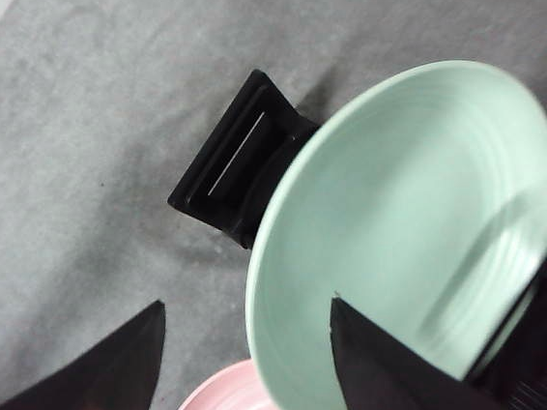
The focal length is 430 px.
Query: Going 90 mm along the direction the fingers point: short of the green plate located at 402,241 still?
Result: yes
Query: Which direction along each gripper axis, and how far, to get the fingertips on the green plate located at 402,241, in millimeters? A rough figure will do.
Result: 85 right; 30 down; 112 forward
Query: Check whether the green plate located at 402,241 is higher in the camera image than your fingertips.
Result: yes
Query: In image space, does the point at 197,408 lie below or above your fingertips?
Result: below
